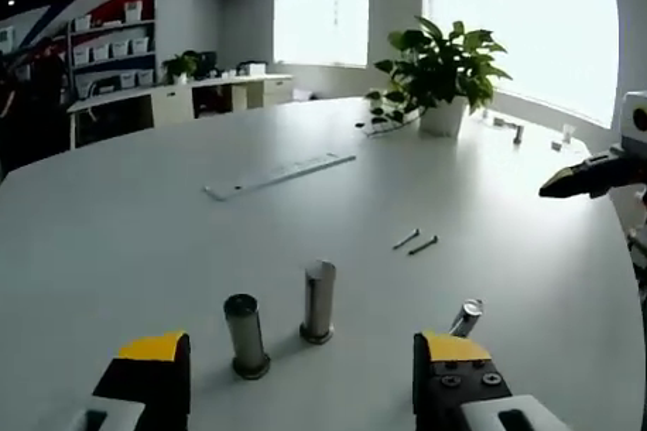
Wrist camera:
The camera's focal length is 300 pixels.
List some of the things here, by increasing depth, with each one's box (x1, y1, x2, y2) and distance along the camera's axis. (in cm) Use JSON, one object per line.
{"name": "metal cylinder", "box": [449, 298, 483, 338], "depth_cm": 14.7}
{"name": "metal cylinder", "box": [223, 294, 270, 380], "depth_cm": 17.2}
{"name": "metal cylinder", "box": [299, 260, 336, 345], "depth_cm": 19.8}
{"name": "white plastic strip", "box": [203, 153, 356, 201], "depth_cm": 50.7}
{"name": "green potted plant", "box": [366, 17, 511, 138], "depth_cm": 69.6}
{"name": "white cabinet", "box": [151, 86, 195, 127], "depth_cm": 250.6}
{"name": "green potted plant", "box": [162, 52, 196, 85], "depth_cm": 278.6}
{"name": "white cabinet", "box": [263, 79, 292, 106], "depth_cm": 318.1}
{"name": "white storage bin", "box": [73, 47, 89, 66], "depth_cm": 335.9}
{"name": "white storage bin", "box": [92, 42, 110, 62], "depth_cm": 353.1}
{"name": "white storage bin", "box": [124, 0, 143, 23], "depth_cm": 354.3}
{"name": "white storage bin", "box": [119, 69, 137, 89], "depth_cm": 403.0}
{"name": "white storage bin", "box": [137, 69, 154, 86], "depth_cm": 420.6}

